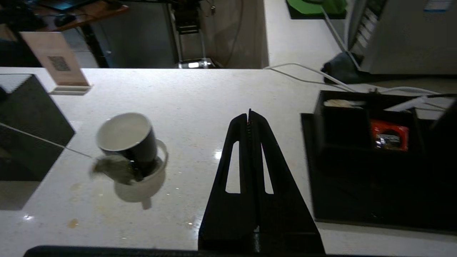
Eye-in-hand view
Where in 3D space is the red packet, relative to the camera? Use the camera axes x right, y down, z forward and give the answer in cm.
(28.2, 0.3, 39.6)
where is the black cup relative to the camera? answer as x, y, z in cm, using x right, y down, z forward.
(-16.3, 1.4, 36.7)
